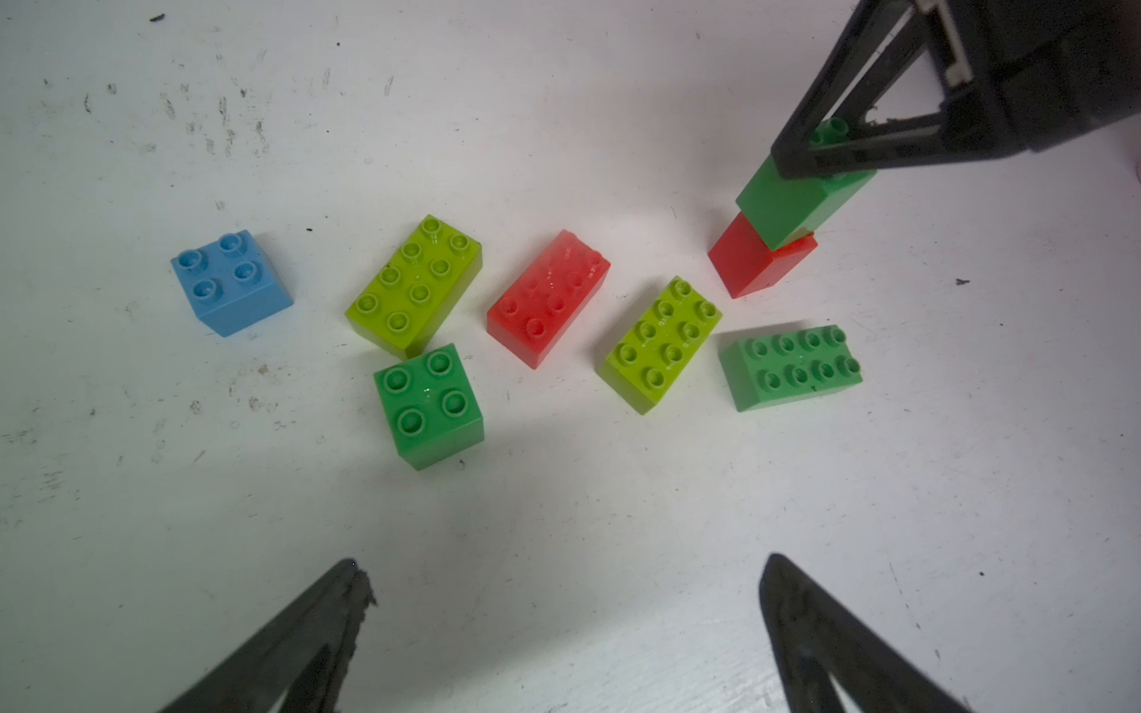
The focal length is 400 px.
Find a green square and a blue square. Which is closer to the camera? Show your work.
Green square: at (429, 404), depth ≈ 14.8 cm
Blue square: at (232, 286), depth ≈ 17.2 cm
Depths: 14.8 < 17.2
Closer: green square
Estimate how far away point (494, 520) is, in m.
0.173
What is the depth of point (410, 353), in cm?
18.2
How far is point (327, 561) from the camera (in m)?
0.158
